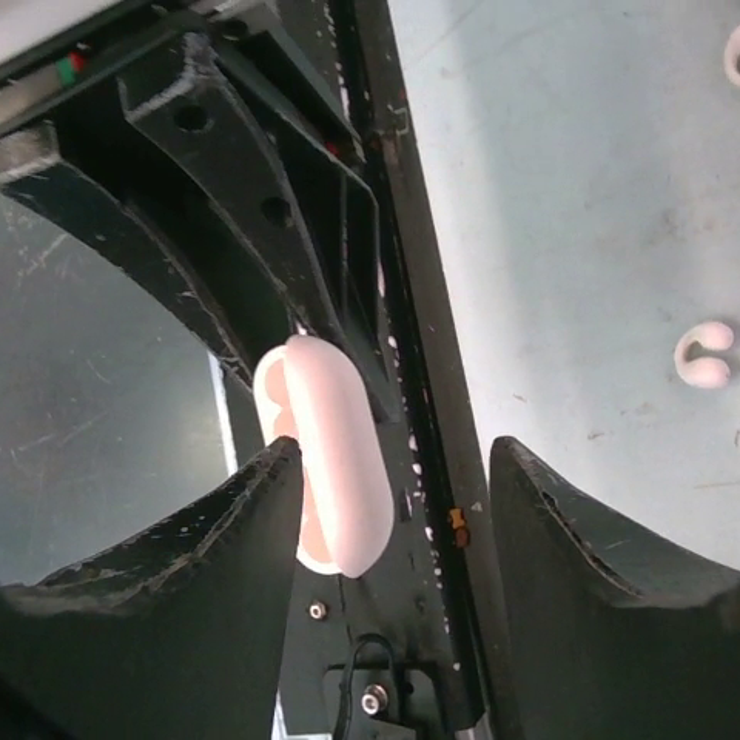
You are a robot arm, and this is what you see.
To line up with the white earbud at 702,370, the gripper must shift right.
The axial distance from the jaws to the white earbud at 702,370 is 9 centimetres.
